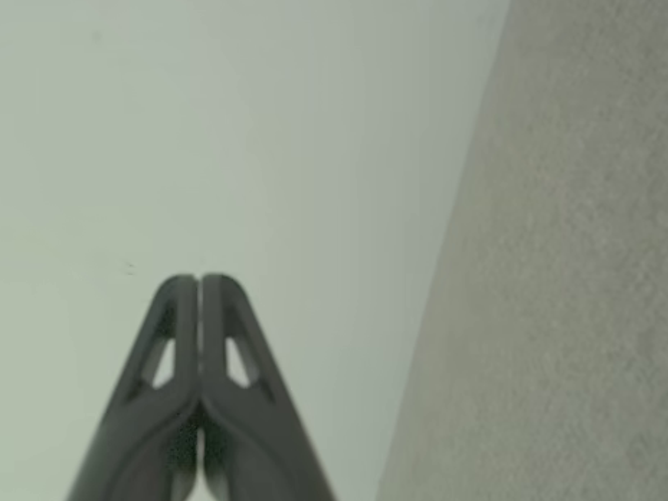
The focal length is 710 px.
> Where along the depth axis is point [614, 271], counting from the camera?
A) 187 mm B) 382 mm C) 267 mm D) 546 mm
C
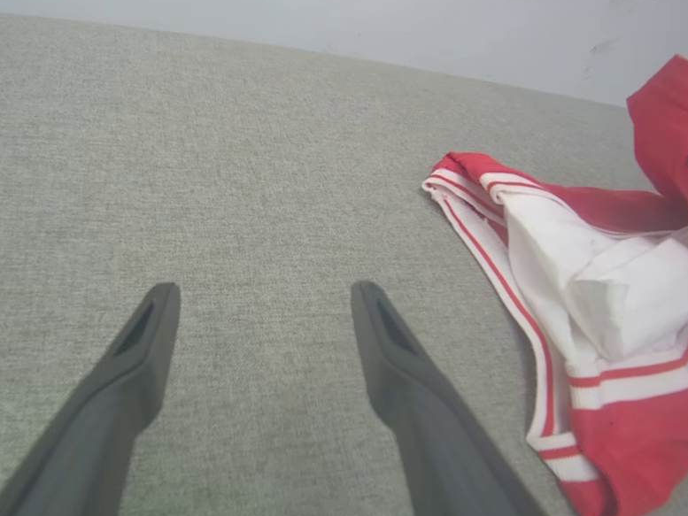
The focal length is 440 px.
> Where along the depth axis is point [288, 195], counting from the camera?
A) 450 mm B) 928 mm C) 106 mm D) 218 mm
D
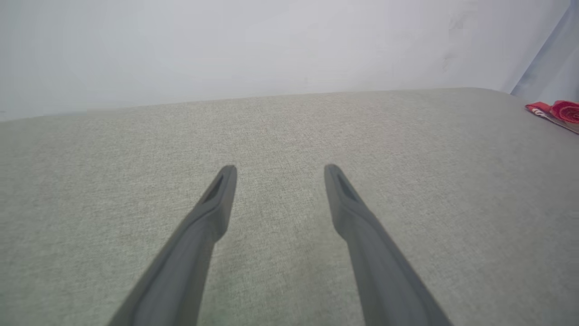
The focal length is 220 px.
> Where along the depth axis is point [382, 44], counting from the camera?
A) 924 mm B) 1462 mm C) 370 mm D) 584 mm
D
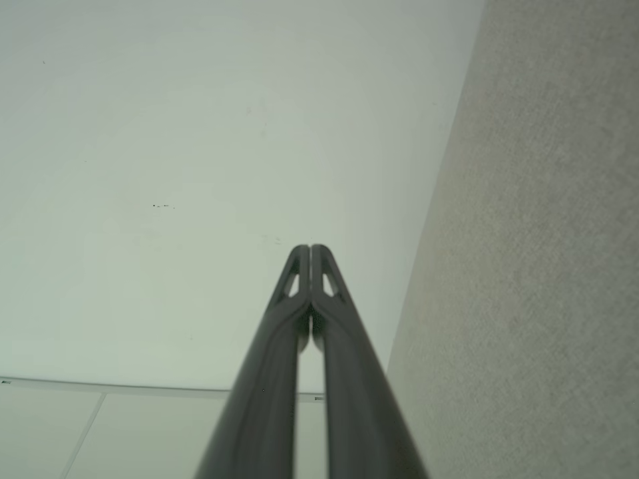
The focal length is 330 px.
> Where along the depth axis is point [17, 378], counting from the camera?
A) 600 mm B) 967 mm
B
